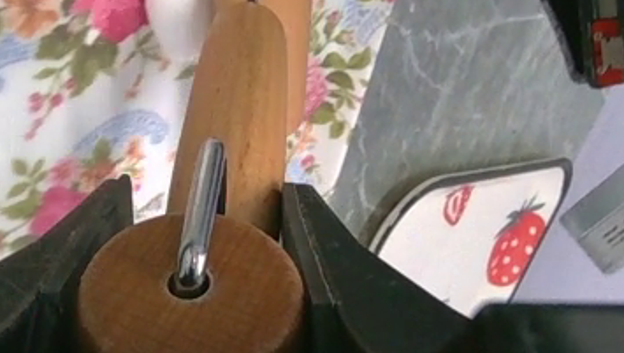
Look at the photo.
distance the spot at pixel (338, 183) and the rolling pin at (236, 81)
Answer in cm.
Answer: 24.3 cm
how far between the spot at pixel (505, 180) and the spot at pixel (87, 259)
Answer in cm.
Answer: 46.9 cm
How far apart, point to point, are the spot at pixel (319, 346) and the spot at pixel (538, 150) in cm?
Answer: 54.2 cm
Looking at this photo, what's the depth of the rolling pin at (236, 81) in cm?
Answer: 16.4 cm
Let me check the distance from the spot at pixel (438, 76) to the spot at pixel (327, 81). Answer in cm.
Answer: 10.8 cm
